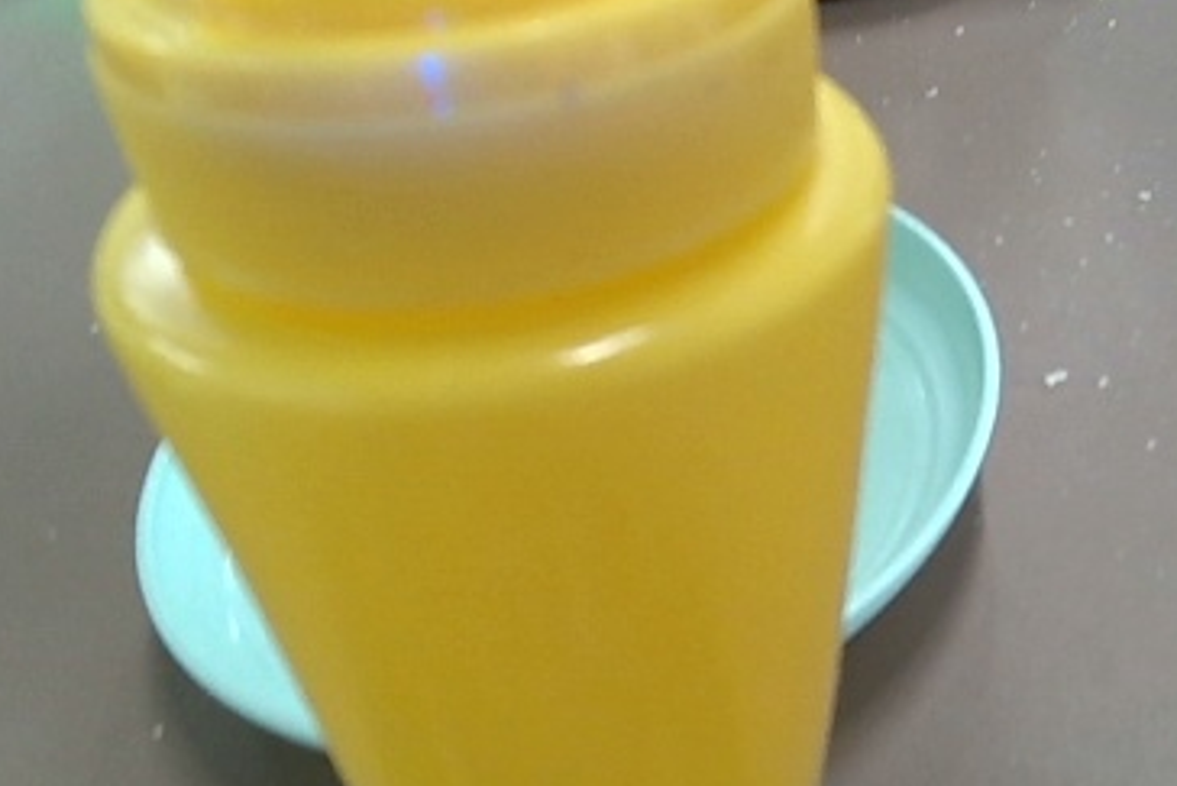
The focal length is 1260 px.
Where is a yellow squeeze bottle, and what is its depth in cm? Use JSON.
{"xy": [493, 253], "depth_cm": 5.9}
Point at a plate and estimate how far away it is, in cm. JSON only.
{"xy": [939, 357], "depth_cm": 29.6}
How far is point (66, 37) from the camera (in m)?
0.57
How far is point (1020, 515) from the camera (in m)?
0.28
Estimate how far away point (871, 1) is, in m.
0.47
